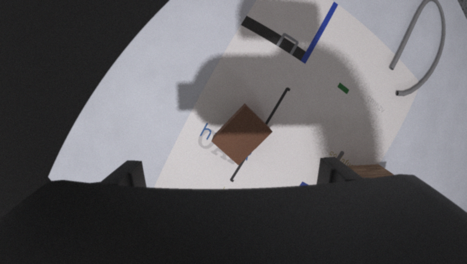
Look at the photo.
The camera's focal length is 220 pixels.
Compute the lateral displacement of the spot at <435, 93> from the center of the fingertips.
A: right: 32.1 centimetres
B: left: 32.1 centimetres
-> A: right: 32.1 centimetres
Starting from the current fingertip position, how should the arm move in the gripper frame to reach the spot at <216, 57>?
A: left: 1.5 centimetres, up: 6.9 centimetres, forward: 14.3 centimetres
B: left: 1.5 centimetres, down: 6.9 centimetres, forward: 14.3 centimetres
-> A: left: 1.5 centimetres, up: 6.9 centimetres, forward: 14.3 centimetres
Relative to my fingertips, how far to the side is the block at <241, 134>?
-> right: 1.1 centimetres
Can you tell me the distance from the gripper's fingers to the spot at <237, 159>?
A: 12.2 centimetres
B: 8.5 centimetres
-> A: 12.2 centimetres
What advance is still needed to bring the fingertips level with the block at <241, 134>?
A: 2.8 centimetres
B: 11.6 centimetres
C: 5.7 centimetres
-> B: 11.6 centimetres
